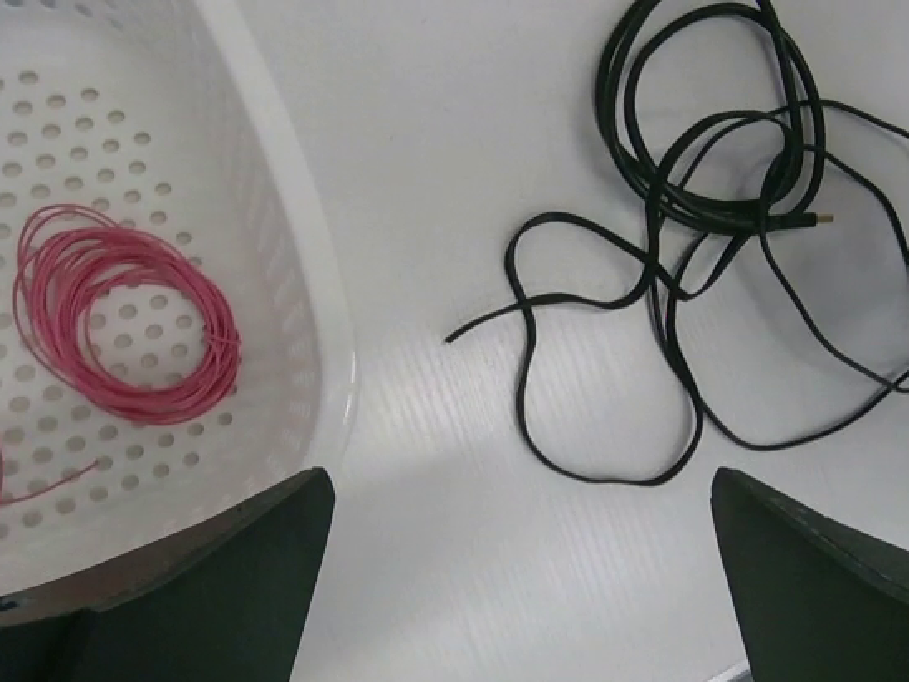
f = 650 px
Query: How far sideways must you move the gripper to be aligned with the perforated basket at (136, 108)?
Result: Left 15.5 cm
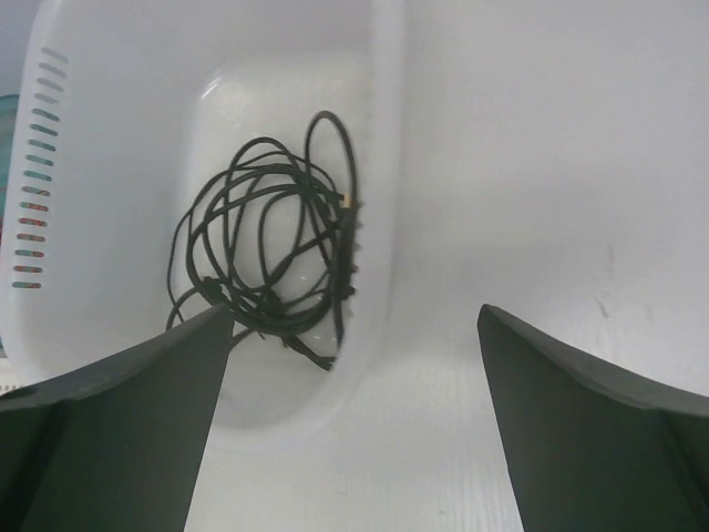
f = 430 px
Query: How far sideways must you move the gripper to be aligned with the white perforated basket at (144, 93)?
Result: Left 19.3 cm
